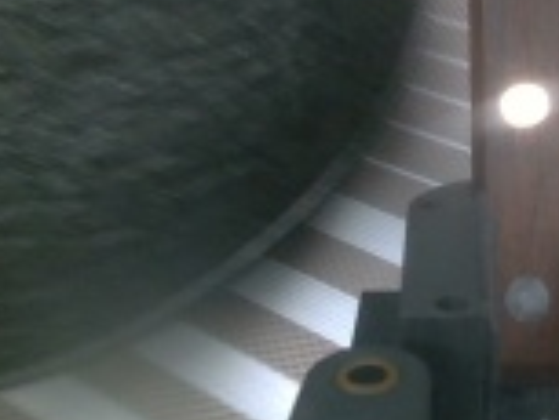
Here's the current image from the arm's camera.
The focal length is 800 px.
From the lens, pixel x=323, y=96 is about 199 millimetres away.
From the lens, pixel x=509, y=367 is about 83 millimetres away.
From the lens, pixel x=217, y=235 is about 179 millimetres away.
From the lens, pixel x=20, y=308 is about 190 millimetres away.
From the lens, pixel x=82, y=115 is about 234 millimetres away.
